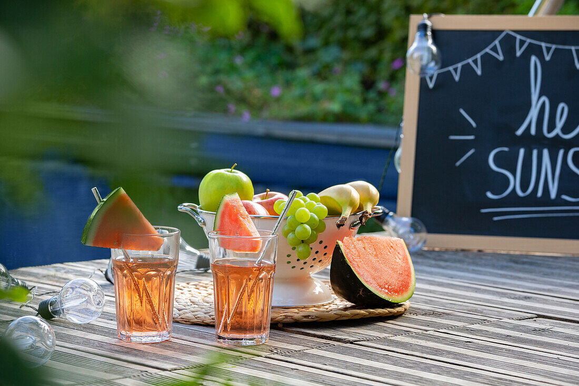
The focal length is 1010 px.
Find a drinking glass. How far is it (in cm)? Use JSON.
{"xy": [146, 286], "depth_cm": 135.1}
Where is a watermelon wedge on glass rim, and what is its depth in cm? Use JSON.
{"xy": [119, 225], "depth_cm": 127.6}
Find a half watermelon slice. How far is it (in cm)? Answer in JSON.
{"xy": [372, 270], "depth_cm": 155.3}
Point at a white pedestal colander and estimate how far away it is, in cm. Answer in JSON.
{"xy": [287, 263], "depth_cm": 152.4}
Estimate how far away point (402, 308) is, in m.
1.552
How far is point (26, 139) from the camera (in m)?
0.696
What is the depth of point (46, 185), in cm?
69.3
